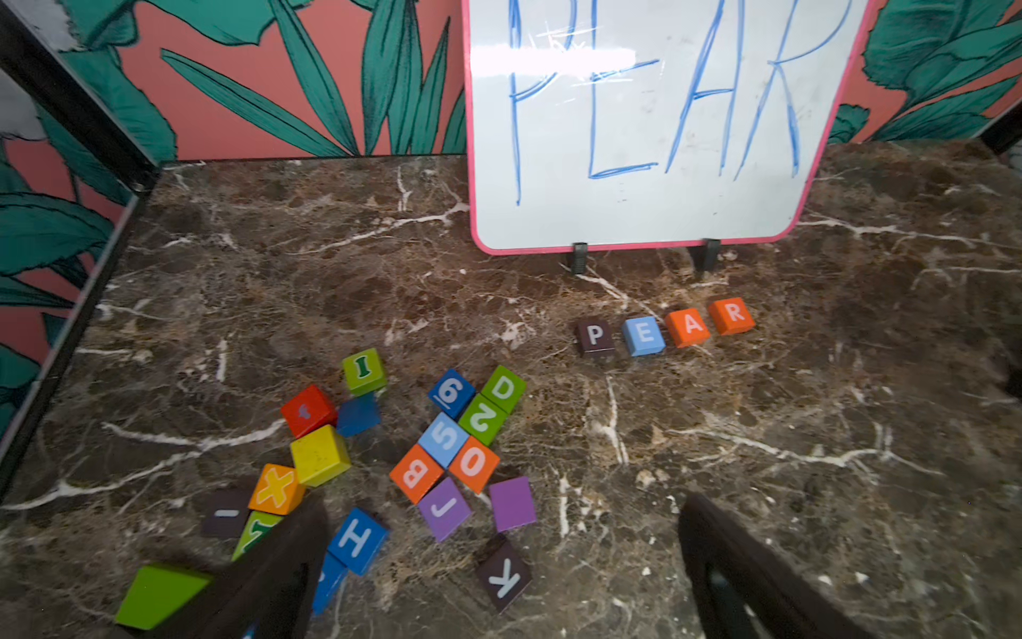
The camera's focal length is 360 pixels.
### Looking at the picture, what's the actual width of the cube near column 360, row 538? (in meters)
0.031 meters

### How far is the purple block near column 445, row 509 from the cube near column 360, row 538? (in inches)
2.4 inches

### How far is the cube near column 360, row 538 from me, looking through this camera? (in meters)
0.253 meters

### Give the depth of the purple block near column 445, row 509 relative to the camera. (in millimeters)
263 millimeters

